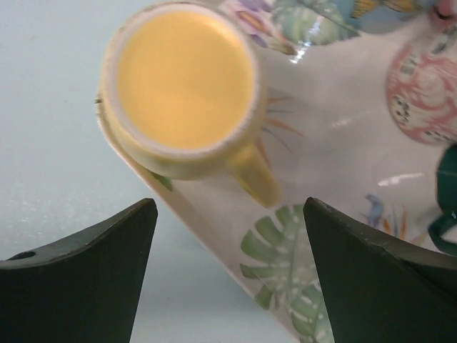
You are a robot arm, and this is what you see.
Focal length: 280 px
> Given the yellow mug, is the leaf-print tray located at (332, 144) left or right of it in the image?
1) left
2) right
2)
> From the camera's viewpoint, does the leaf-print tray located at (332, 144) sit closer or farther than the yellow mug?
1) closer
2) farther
2)
